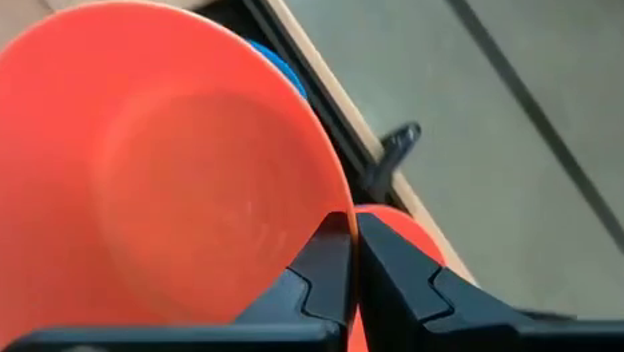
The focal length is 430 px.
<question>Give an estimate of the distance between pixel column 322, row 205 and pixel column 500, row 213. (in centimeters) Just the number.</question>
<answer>144</answer>
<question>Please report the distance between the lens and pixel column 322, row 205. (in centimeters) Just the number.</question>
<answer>13</answer>
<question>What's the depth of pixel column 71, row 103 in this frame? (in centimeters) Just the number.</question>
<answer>13</answer>
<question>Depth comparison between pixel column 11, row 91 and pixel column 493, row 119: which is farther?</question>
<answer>pixel column 493, row 119</answer>
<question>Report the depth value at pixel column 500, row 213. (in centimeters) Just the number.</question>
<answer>143</answer>
